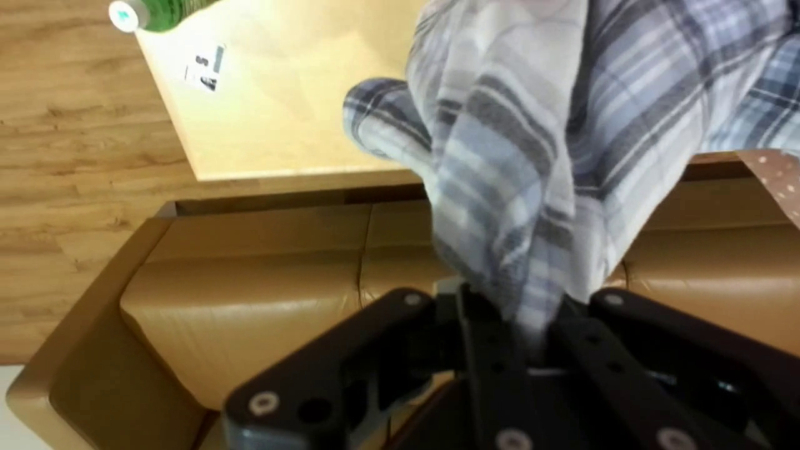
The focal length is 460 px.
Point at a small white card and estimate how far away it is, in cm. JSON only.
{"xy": [204, 64], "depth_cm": 72.5}
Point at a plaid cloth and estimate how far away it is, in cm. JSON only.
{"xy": [601, 69], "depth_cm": 15.8}
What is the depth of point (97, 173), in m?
1.417
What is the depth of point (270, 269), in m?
1.106
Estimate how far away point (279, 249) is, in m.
1.164
